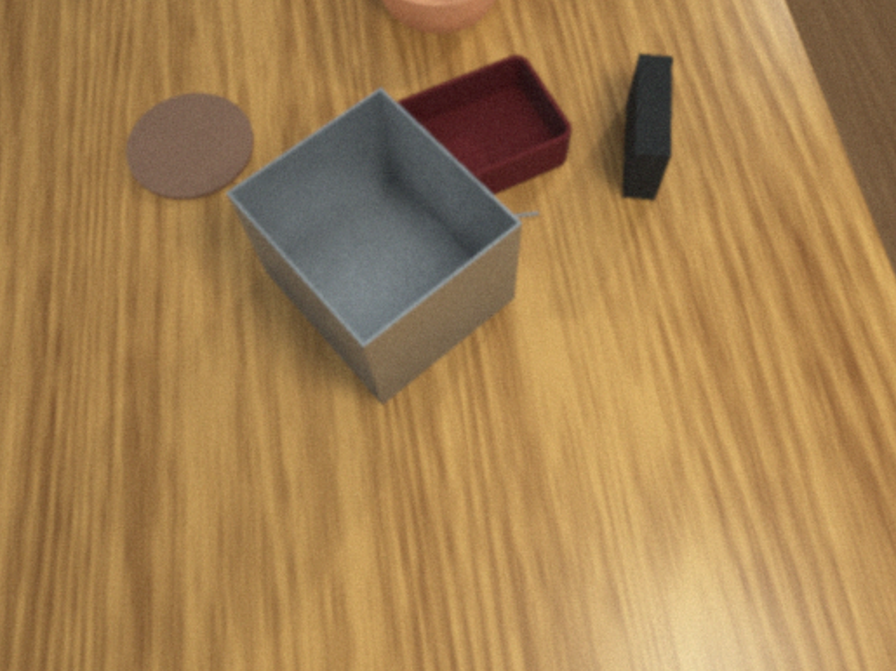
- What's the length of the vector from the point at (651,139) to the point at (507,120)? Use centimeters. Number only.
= 11.5
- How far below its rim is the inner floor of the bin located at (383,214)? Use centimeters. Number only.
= 9.6
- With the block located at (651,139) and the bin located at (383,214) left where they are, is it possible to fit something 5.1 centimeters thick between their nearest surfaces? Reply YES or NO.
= YES
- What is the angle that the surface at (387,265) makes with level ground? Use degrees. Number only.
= 0
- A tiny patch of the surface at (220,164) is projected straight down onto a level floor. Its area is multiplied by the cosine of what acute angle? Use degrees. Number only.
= 0
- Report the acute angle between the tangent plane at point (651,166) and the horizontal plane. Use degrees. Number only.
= 90
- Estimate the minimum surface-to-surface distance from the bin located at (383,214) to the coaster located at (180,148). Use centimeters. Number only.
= 7.2
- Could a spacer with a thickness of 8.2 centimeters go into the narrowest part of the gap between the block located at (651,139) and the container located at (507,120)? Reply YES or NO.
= NO
